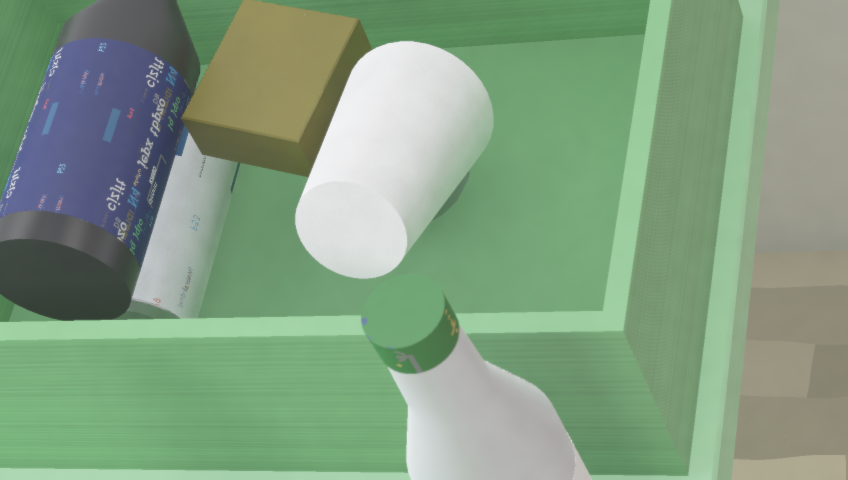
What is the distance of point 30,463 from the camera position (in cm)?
99.0

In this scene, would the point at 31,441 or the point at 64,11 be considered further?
the point at 64,11

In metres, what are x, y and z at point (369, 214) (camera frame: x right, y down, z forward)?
(-0.023, -0.011, 0.841)

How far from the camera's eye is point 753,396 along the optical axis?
5.397 ft

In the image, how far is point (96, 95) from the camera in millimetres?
917

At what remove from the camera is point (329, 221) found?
0.85 meters

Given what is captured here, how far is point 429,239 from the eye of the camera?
39.11 inches

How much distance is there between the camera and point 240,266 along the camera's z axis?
1022 millimetres

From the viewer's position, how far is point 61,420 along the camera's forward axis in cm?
94.2

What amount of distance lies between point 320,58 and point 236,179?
134 mm

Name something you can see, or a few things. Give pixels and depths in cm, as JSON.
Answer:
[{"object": "box", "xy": [274, 86], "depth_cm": 94.3}]

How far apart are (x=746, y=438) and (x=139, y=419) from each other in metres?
0.80

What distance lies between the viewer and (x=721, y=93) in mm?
962

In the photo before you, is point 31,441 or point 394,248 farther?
point 31,441

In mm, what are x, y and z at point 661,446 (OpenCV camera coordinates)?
(101, 88, 858)

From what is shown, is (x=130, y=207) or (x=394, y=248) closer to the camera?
(x=394, y=248)

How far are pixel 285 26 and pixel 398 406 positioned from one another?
204 mm

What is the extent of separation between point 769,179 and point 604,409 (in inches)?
32.57
